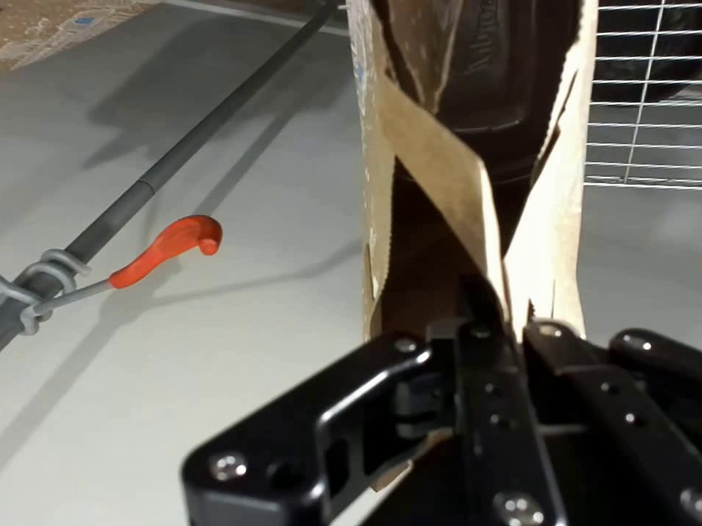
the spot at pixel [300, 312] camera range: 79 cm
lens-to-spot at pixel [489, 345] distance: 12 cm
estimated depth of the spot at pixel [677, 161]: 108 cm
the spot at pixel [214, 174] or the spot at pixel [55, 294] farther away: the spot at pixel [214, 174]
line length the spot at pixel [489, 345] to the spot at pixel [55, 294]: 60 cm
